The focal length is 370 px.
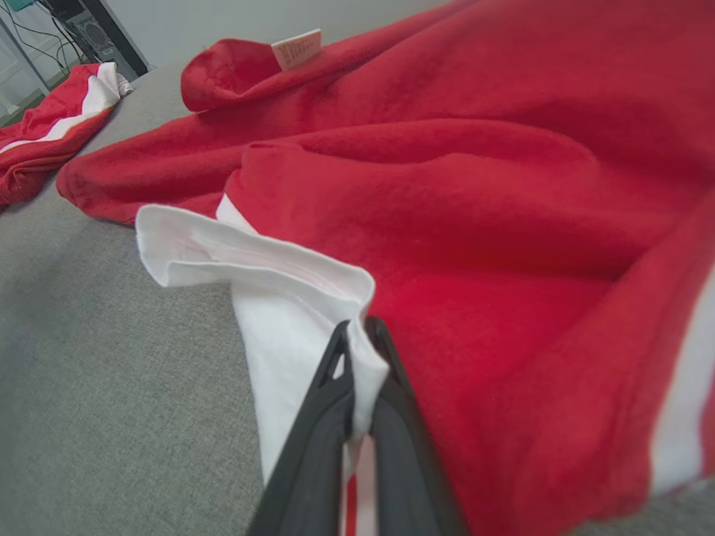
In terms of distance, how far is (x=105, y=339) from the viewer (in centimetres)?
18.5

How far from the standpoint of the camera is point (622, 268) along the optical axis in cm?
10.8

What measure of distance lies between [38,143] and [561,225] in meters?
0.433

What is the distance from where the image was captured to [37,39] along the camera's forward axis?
1.774m

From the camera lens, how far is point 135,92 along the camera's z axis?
44.3 centimetres

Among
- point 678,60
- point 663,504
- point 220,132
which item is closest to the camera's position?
point 663,504

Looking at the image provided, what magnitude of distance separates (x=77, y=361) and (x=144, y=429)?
0.072 metres

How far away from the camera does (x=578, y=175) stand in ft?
0.410

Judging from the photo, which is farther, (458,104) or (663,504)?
(458,104)

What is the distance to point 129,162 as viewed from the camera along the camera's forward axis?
0.734ft

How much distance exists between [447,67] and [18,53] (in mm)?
2213

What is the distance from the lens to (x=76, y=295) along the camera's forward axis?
0.216 metres

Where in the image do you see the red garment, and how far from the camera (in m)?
(474, 186), 0.113 m

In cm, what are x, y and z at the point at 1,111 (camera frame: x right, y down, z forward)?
(-191.7, -84.9, 195.2)

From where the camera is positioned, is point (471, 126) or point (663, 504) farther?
point (471, 126)

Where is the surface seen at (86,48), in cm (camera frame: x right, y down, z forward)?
(-101.4, -82.2, 139.2)

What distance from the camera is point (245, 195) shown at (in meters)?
0.154

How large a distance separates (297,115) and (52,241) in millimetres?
212
